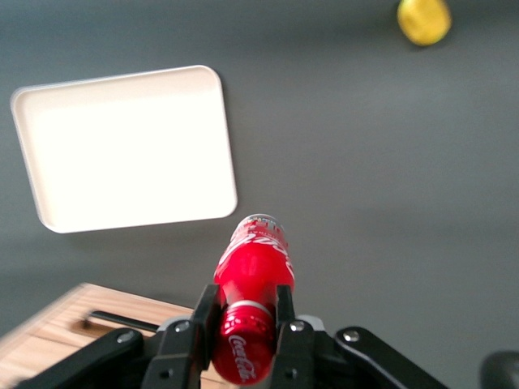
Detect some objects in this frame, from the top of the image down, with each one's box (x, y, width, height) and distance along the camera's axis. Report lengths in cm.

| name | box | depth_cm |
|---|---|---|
| yellow lemon | [397, 0, 55, 46] | 46.7 |
| white rectangular tray | [11, 66, 226, 167] | 54.6 |
| wooden box | [0, 284, 238, 105] | 48.1 |

